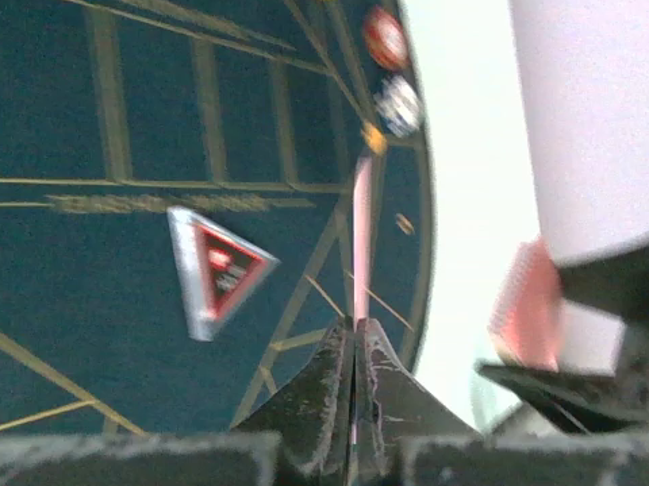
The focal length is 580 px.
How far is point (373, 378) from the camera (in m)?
0.102
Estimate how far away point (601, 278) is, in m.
0.343
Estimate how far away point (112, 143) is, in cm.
28.8
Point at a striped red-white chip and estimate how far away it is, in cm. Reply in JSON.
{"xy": [386, 41], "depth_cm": 48.3}
